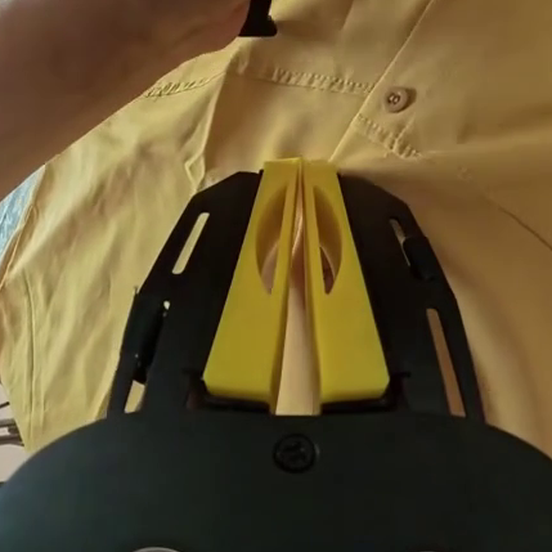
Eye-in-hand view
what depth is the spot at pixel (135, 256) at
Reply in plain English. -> The estimated depth of the spot at pixel (135, 256) from the camera is 0.262 m.
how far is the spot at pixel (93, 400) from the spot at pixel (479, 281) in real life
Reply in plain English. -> In the real scene, the spot at pixel (479, 281) and the spot at pixel (93, 400) are separated by 0.303 m, point to point.
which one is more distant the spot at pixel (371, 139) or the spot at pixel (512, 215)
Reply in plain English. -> Comparing how far the spot at pixel (371, 139) and the spot at pixel (512, 215) are from the camera, the farther is the spot at pixel (371, 139).
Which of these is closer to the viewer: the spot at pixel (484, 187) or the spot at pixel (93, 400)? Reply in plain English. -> Looking at the spot at pixel (484, 187) and the spot at pixel (93, 400), what sits nearer the lens is the spot at pixel (484, 187).
